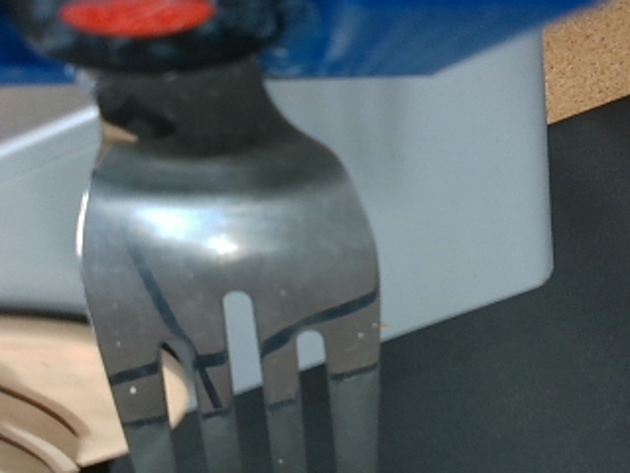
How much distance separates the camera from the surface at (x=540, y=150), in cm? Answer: 23.4
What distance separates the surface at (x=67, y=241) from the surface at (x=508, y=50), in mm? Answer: 162
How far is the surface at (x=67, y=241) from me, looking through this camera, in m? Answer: 0.212
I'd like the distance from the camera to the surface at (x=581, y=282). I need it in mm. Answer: 464
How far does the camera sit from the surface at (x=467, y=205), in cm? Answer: 24.4
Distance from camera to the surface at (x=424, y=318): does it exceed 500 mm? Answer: no
